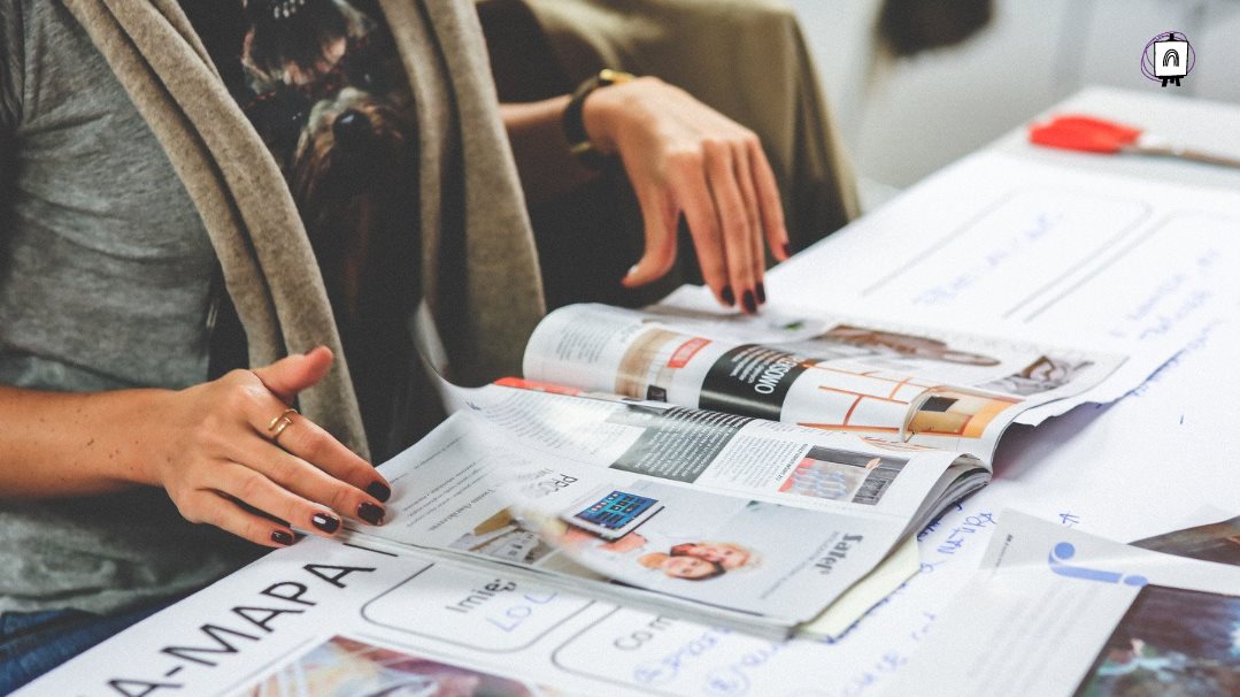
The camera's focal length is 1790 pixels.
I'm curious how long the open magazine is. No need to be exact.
Roughly 16 inches.
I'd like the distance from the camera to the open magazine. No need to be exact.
Roughly 37 inches.
